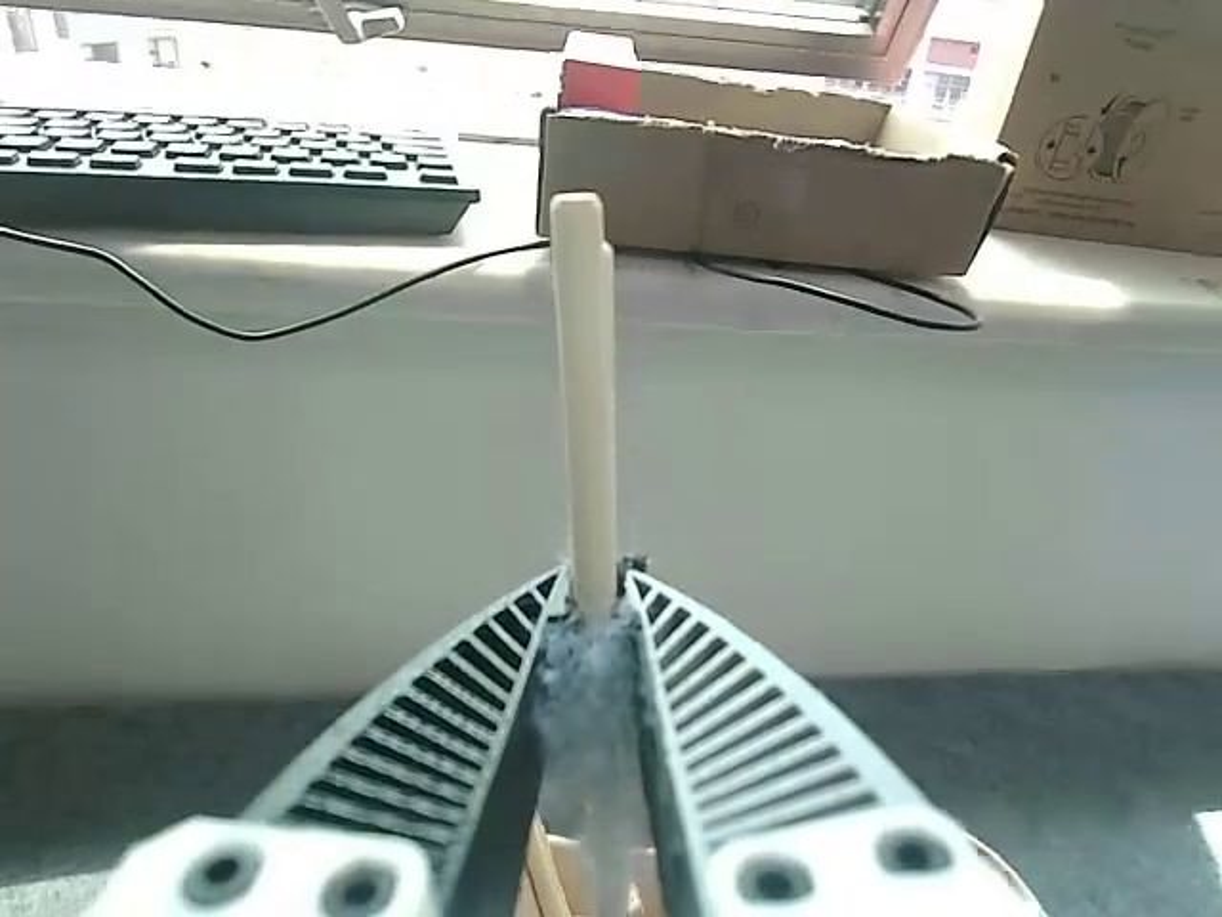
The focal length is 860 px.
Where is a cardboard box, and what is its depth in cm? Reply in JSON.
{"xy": [707, 167], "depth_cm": 34.0}
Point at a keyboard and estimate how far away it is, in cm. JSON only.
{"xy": [73, 167], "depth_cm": 31.9}
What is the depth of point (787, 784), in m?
0.087
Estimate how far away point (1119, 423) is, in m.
0.454
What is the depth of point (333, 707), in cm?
49.6
